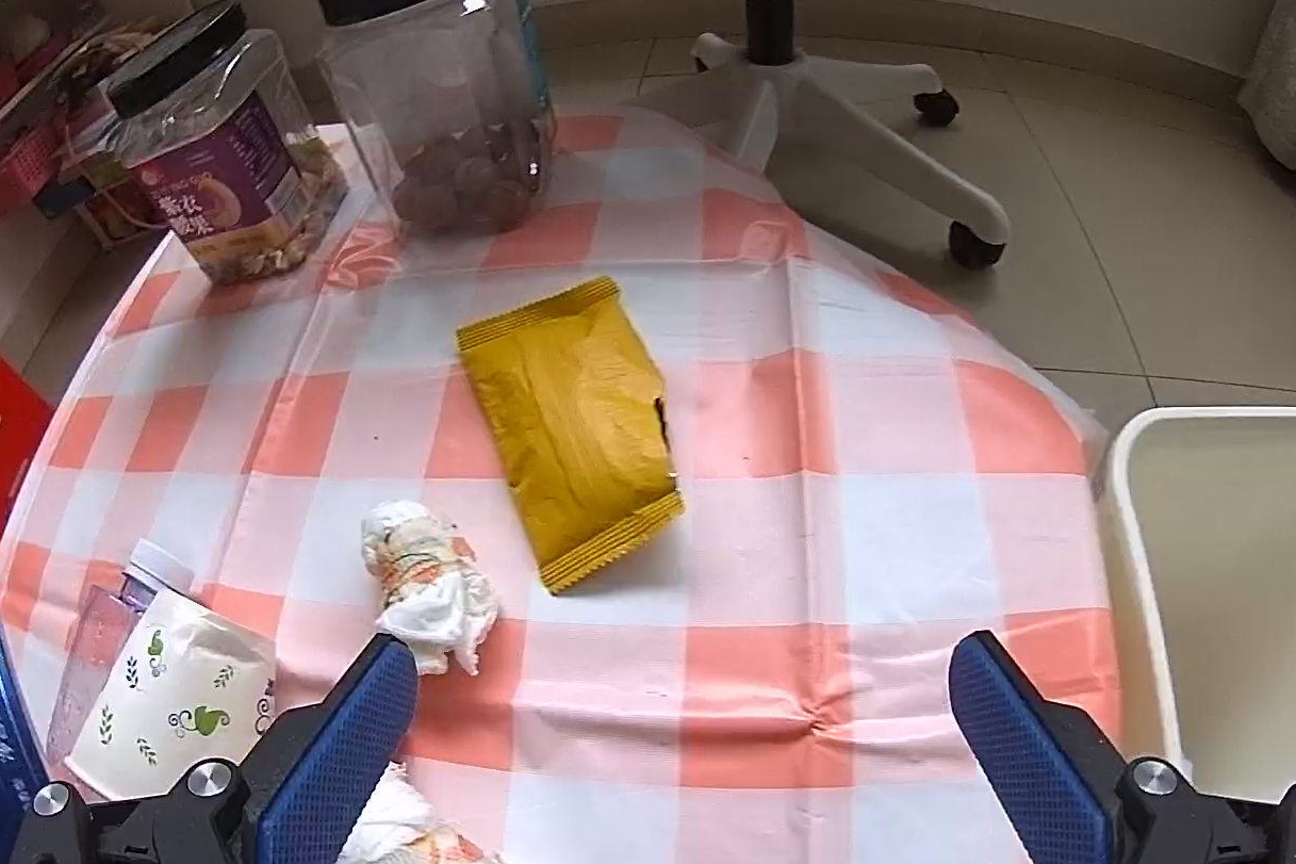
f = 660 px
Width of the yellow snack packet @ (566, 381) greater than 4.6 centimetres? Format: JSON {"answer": true}
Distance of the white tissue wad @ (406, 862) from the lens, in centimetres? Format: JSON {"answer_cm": 14.8}
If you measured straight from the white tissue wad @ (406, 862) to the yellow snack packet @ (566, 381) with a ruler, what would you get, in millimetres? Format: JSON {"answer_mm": 177}
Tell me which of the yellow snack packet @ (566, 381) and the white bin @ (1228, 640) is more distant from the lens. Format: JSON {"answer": "white bin"}
